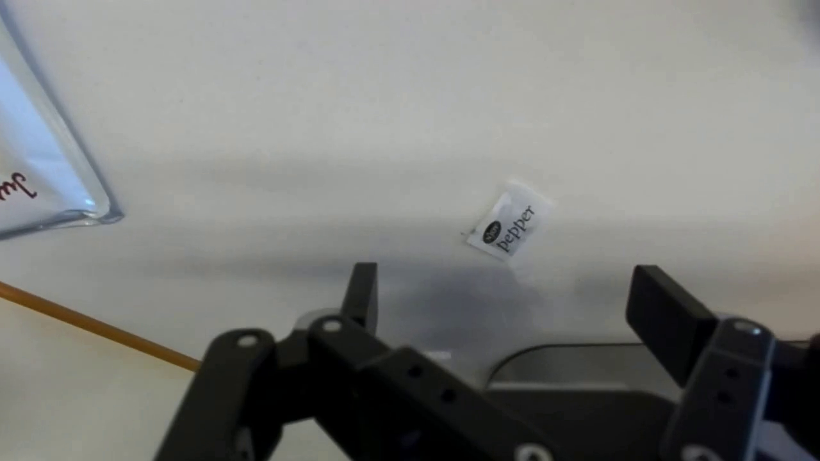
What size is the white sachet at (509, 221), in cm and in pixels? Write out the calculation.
Real size ≈ 3.9 cm
Opposite edges: (487, 252), (533, 189)
Size in pixels = sqrt((533 - 487)^2 + (252 - 189)^2) = 78 px
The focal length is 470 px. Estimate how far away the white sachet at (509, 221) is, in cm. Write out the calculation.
Depth = focal length * real size / size in pixels = 470 * 3.9 / 78 = 23.5 cm
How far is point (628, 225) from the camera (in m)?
0.23
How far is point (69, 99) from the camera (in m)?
0.18
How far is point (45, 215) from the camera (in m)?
0.19
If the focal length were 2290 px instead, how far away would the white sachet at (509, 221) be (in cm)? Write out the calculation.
Depth = focal length * real size / size in pixels = 2290 * 3.9 / 78 = 114.5 cm
